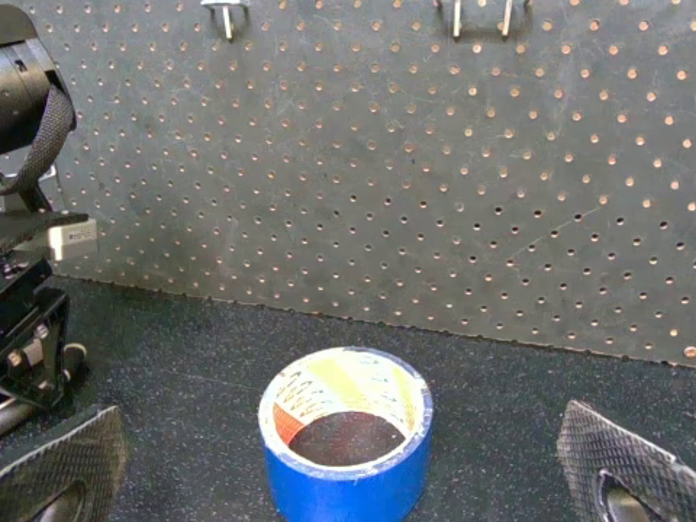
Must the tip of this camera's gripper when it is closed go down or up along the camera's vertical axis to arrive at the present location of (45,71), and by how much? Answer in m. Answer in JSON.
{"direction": "up", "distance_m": 0.128}

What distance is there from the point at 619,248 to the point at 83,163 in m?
0.421

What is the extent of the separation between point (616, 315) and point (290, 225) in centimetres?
24.6

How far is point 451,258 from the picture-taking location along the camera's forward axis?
349 millimetres

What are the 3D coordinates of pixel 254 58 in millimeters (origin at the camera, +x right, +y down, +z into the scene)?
(-64, -139, 327)

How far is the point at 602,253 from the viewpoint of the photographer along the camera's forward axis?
0.318 m

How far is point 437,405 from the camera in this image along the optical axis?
31.1 cm

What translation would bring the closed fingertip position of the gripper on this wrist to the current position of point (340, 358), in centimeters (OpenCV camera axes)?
(-0.4, 2.5, 17.7)

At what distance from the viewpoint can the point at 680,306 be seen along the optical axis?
1.049ft

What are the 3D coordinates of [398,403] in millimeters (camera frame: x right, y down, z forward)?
(29, 84, 278)

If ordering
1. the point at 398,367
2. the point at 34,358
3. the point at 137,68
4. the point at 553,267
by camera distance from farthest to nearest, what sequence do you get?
the point at 137,68 > the point at 553,267 > the point at 34,358 > the point at 398,367

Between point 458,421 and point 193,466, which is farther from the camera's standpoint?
point 458,421

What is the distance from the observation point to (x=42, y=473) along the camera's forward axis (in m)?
0.070

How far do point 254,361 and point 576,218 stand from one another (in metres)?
0.245

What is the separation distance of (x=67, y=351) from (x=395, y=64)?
1.006ft

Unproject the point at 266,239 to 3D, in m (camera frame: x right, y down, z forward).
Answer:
(-0.066, -0.017, 0.385)

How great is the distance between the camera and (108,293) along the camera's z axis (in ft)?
1.422

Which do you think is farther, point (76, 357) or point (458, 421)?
point (76, 357)

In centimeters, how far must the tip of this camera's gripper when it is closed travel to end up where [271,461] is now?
14.8

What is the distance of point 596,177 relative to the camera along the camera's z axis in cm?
29.9

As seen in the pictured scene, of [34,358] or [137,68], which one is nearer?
[34,358]

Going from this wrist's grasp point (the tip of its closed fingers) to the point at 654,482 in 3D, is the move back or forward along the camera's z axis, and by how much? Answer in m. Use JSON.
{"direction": "back", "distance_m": 0.028}

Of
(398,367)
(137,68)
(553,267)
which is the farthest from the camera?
(137,68)

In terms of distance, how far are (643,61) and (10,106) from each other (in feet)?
1.099

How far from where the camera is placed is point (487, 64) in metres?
0.289

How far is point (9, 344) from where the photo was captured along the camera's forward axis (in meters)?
0.255

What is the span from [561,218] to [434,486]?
0.188m
